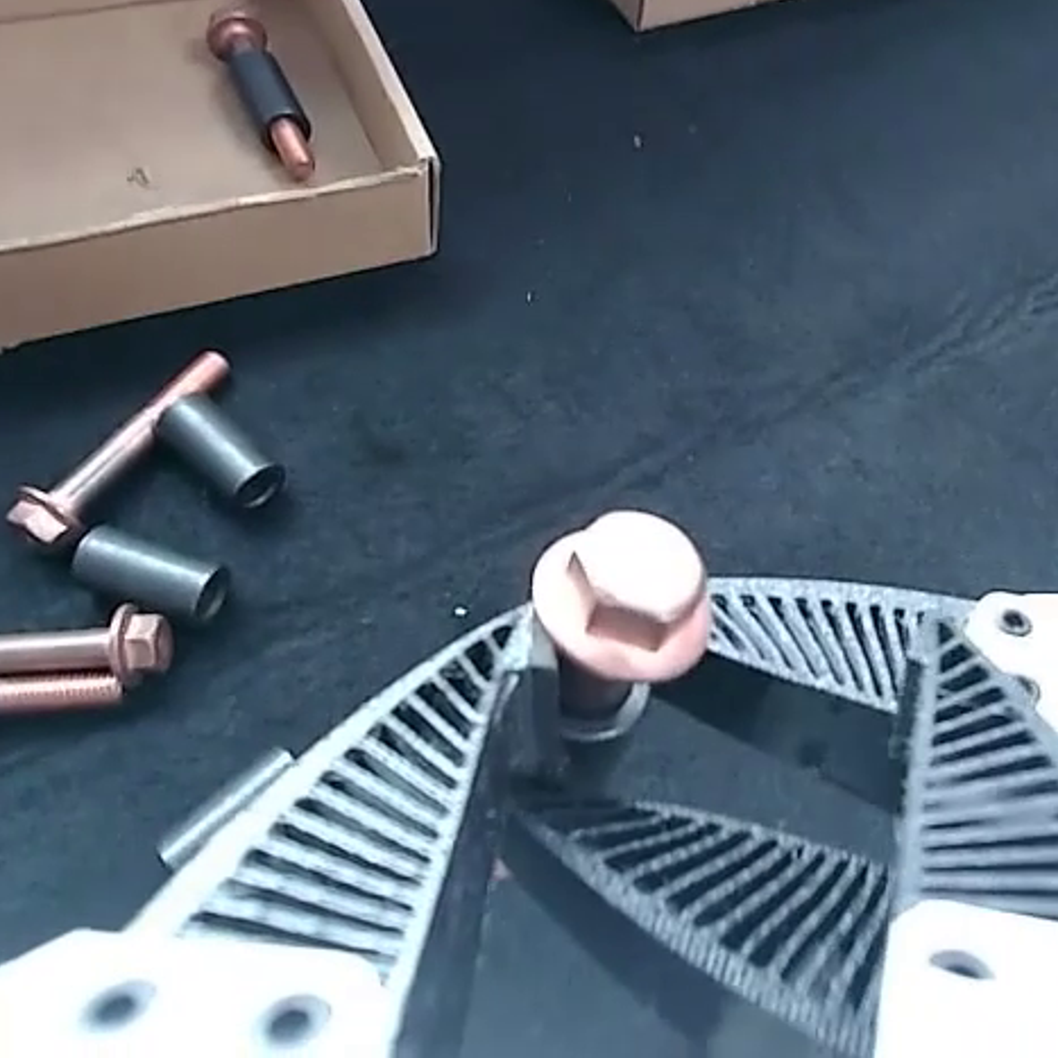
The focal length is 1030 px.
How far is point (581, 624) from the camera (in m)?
0.120
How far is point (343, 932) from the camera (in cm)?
8.1
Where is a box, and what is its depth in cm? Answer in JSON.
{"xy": [114, 186], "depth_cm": 30.7}
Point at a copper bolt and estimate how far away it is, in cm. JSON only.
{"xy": [48, 515], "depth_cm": 25.7}
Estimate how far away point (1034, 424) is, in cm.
34.8
